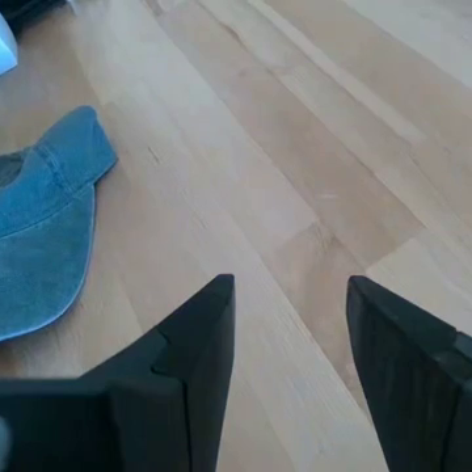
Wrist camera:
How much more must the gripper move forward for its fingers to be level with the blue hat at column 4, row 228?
20.1 centimetres or so.
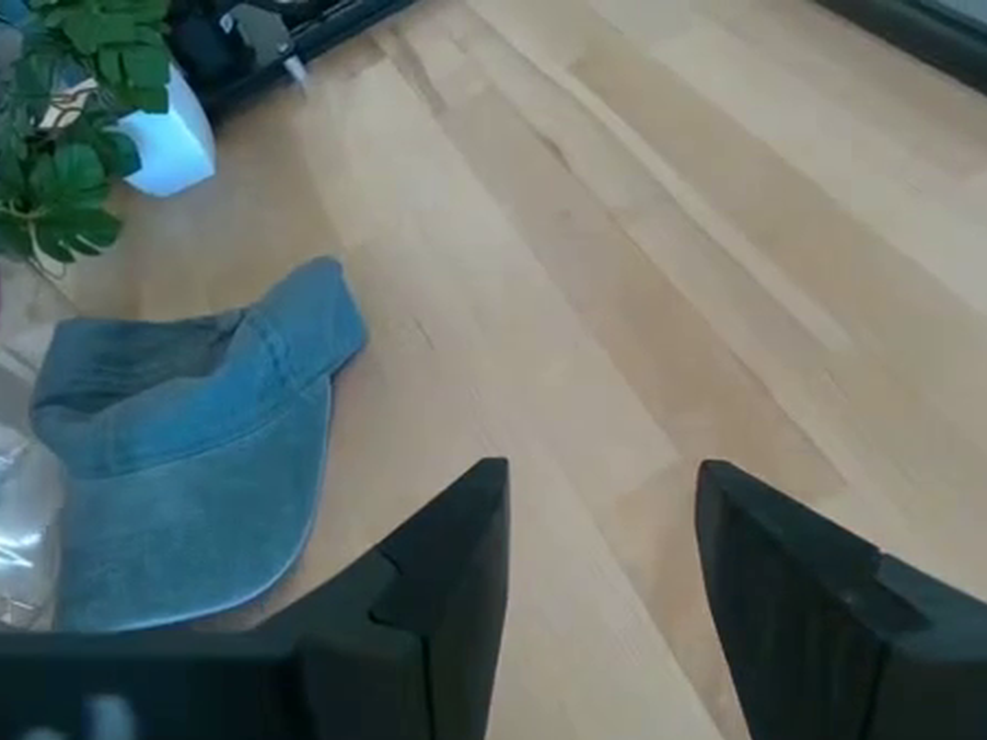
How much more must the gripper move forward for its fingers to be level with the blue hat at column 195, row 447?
21.6 centimetres or so.
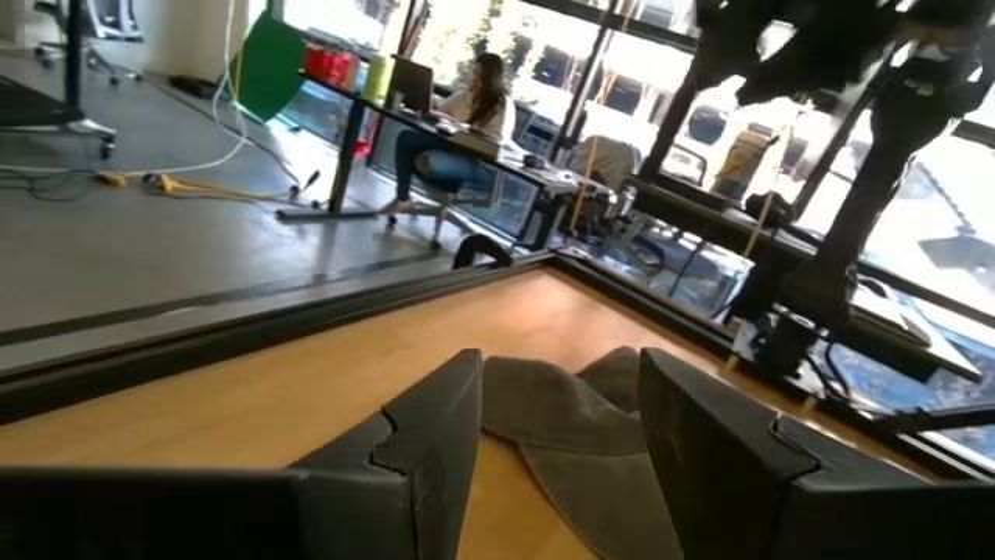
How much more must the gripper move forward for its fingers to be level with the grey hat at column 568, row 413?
23.2 centimetres or so.
